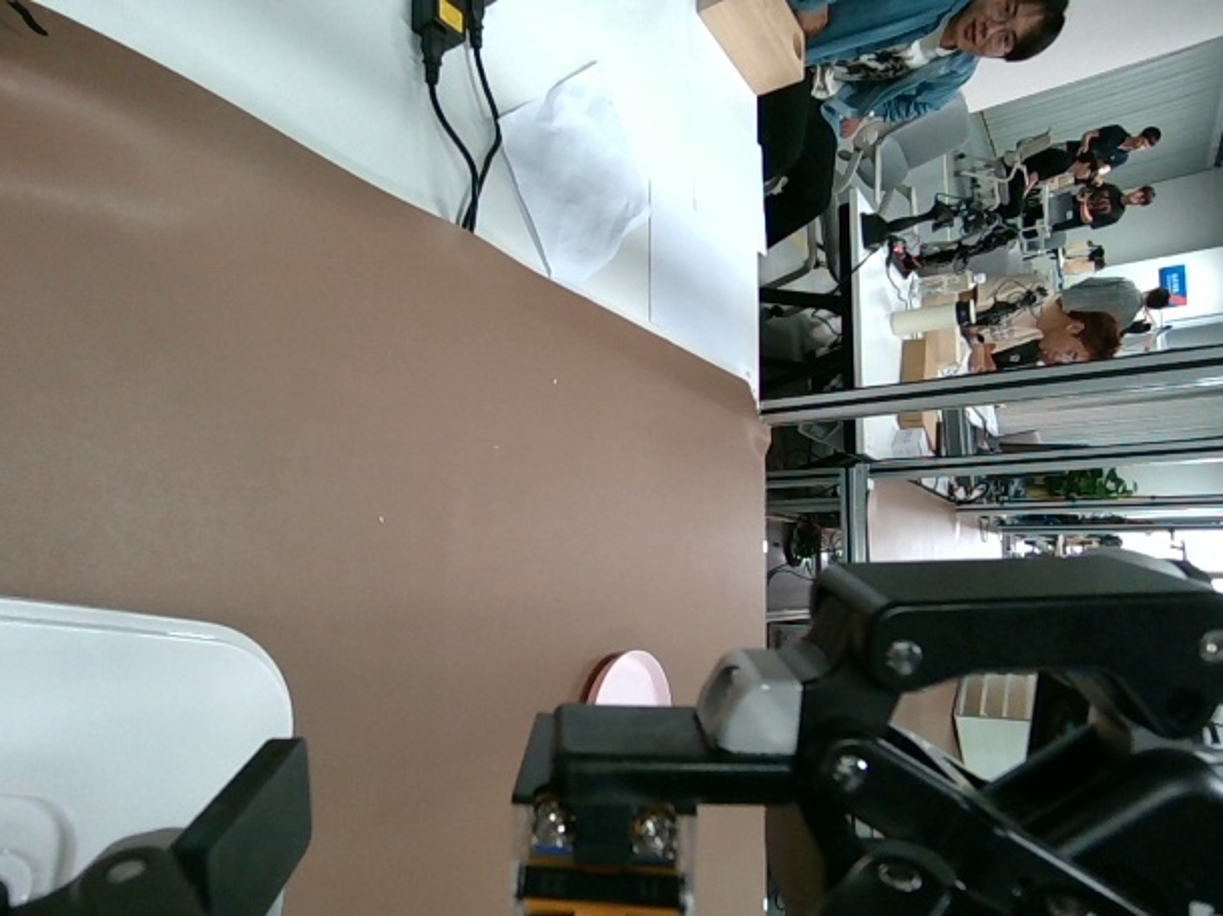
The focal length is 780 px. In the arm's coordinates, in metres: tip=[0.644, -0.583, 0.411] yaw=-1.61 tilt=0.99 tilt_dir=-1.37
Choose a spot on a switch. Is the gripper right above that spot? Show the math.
Switch: at (605, 908)
Spot straight below the gripper: (537, 784)
Gap right in the image ≈ -0.017 m, ignoring height (the point only appears right of the landing spot because of the viewpoint)
Gap up in the image ≈ -0.014 m
Image right, in the arm's axes = (cos(yaw), sin(yaw)) = (cos(-1.61), sin(-1.61)) = (-0.039, -0.999)
Image up, in the arm's axes = (-sin(yaw), cos(yaw)) = (0.999, -0.039)
Move = gap right × image right + gap up × image up = -0.017 × (-0.039, -0.999) + (-0.014) × (0.999, -0.039) = (-0.013, 0.018) m
New position = tip + move = (0.644, -0.583) + (-0.013, 0.018) = (0.631, -0.565) m
Length of the move = √((-0.013)² + 0.018²) = 0.022 m
Lined up (within 0.02 m)? 0.022 ≥ 0.02, so no
